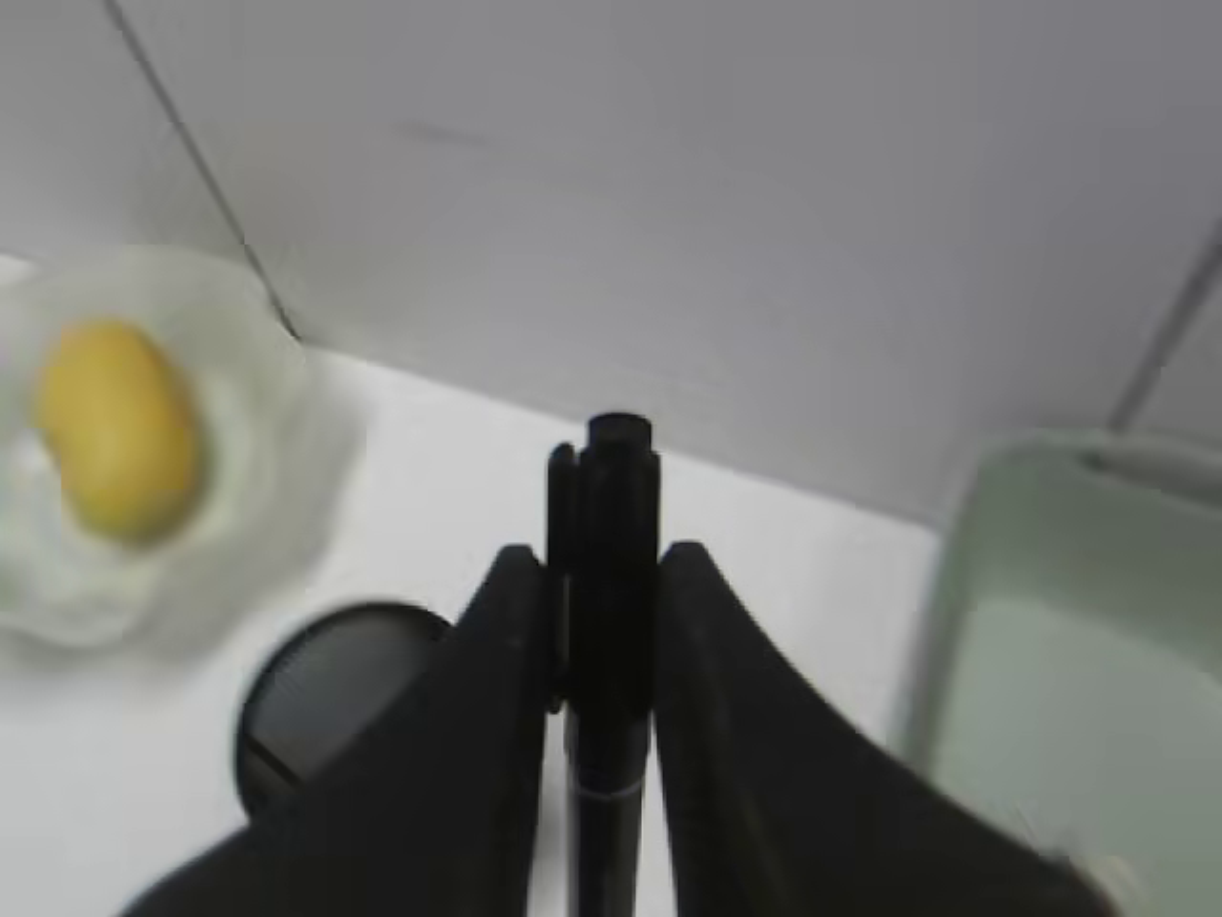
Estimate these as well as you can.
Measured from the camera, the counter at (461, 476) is 43.3 centimeters away.
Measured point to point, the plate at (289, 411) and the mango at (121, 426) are 7.3 centimeters apart.
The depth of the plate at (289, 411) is 45.6 centimeters.
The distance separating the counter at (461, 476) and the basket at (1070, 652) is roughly 26.6 centimeters.
